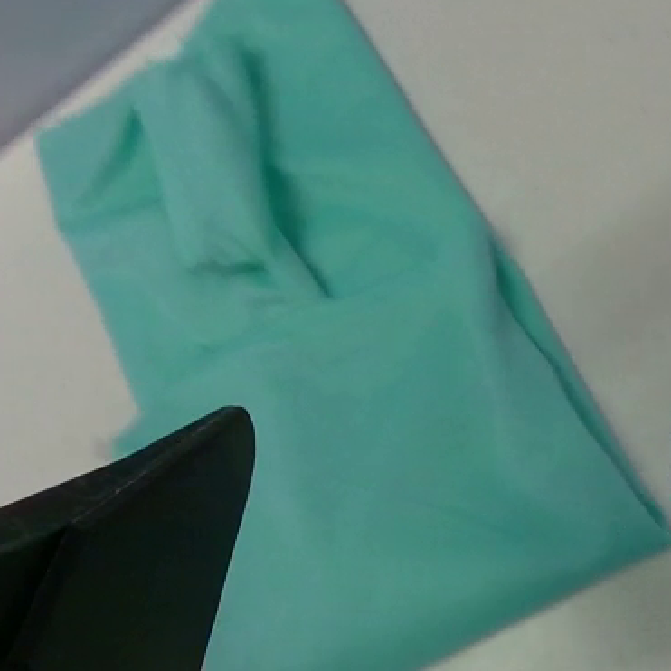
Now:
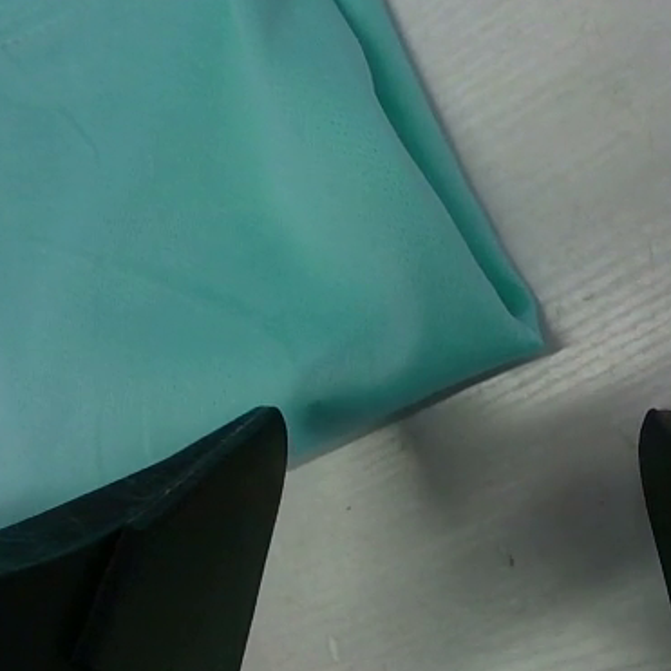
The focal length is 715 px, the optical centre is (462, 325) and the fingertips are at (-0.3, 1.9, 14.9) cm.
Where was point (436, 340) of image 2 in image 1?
[613, 540]
